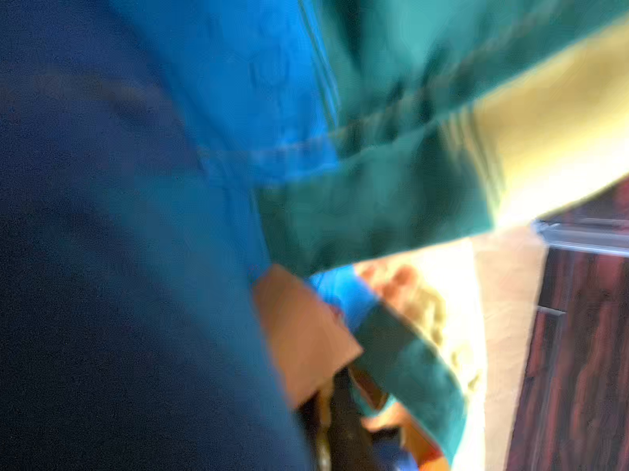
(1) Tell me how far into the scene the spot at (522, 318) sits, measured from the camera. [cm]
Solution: 39.3 cm
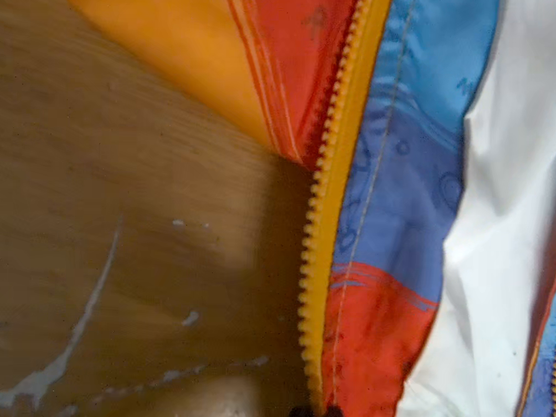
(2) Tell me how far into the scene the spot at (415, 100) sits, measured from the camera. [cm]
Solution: 10.6 cm
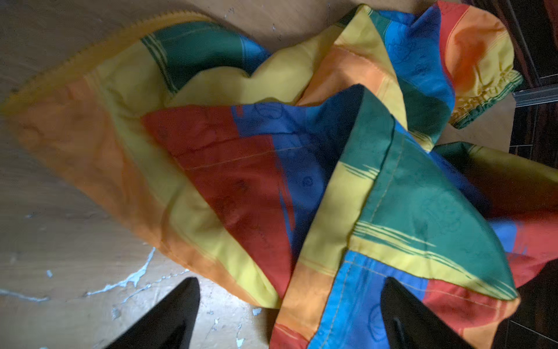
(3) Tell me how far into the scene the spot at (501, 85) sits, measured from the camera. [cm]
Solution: 26.1 cm
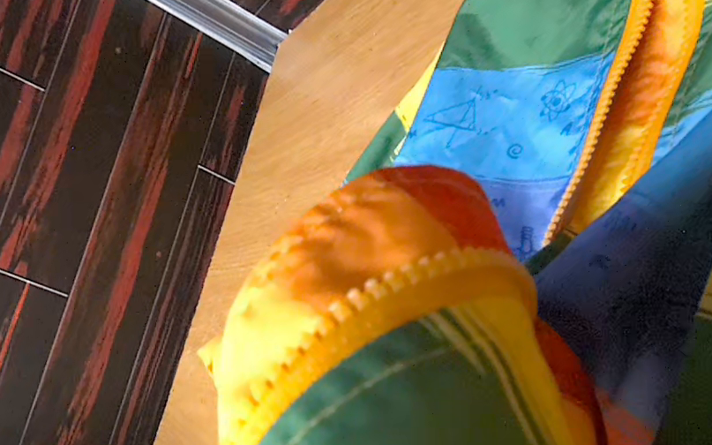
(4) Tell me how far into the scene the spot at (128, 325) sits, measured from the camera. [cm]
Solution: 76.1 cm
